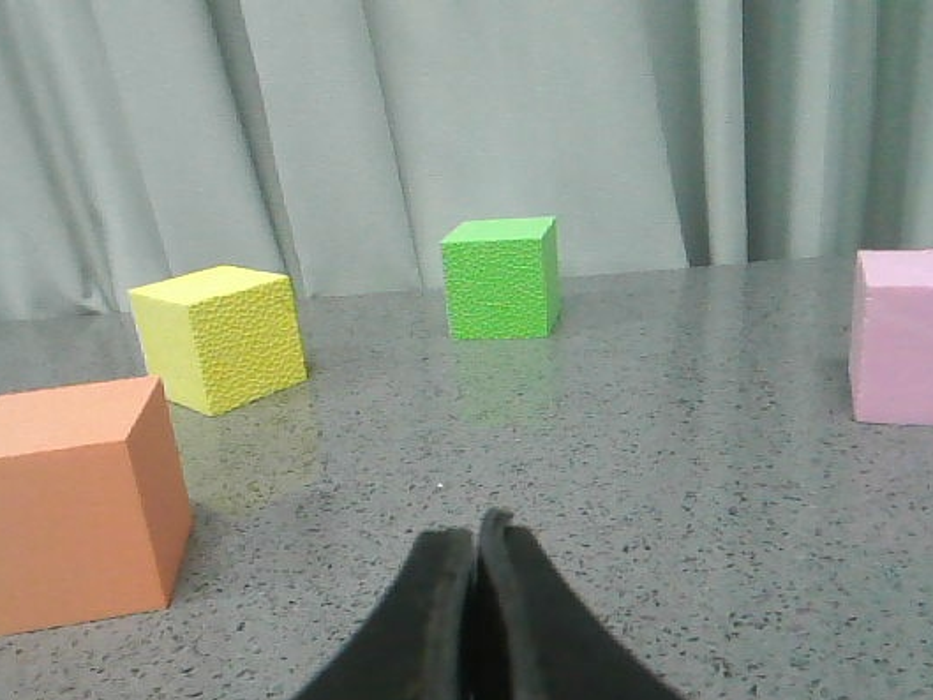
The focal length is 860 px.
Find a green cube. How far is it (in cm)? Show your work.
Location: (500, 263)
Endpoints: (497, 219), (504, 337)
Span in pixels = sqrt((504 - 497)**2 + (337 - 219)**2) = 118 px
True span ~ 7.4 cm
Distance from the camera = focal length * true span / span in pixels = 860 * 7.4 / 118 = 53.9 cm
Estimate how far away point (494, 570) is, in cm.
10.4
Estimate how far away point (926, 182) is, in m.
0.616
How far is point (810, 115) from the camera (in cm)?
60.9
